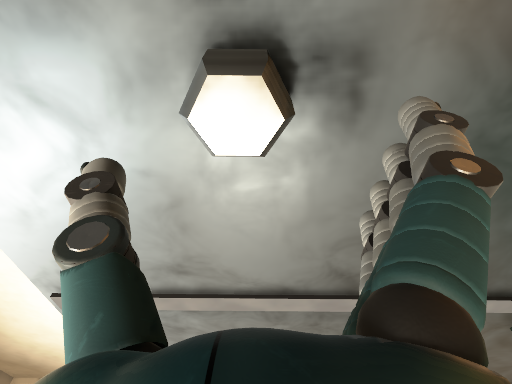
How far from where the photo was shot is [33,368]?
288.2 centimetres

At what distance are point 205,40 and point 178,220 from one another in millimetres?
155

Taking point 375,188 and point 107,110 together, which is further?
point 107,110

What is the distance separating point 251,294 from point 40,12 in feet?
1.026

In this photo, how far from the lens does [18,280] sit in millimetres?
1819

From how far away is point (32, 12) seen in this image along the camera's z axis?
14.9cm

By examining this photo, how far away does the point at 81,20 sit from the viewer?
152 mm

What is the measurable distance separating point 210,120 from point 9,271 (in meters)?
2.300

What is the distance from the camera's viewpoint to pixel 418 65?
0.166 m

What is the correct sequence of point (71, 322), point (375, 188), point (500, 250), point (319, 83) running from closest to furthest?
1. point (71, 322)
2. point (375, 188)
3. point (319, 83)
4. point (500, 250)

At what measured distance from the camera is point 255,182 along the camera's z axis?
8.82 inches

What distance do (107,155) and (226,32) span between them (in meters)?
0.127

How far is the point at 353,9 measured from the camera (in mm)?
148

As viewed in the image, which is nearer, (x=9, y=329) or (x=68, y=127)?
(x=68, y=127)

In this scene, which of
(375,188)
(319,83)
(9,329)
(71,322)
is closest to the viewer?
(71,322)

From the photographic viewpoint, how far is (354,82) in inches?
6.80

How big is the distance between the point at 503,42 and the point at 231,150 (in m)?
0.171

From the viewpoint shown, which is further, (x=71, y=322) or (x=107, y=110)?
(x=107, y=110)

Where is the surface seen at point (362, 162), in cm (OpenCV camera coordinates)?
(8.3, -2.3, 21.1)

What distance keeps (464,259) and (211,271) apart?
280mm

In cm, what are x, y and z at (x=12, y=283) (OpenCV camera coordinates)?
(-164.8, 61.9, 184.3)

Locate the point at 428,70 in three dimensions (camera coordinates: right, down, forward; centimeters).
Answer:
(10.6, -7.5, 16.8)

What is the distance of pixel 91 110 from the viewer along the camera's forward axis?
18.5 centimetres
